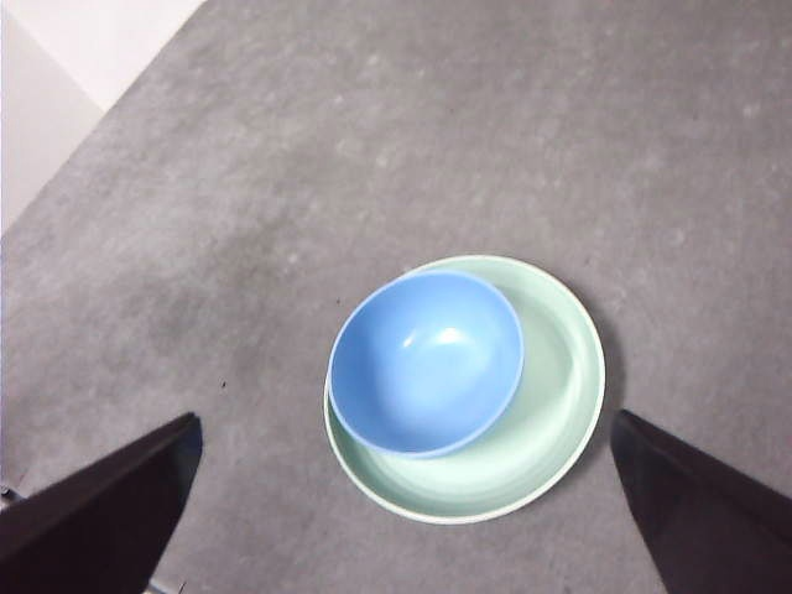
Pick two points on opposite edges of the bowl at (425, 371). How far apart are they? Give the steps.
Physical span: about 13.0 cm
Opposite edges: (329, 364), (522, 364)
Apparent span = 522 - 329 = 193 px
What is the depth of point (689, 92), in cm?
47.6
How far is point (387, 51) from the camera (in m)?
0.660
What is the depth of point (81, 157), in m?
0.771
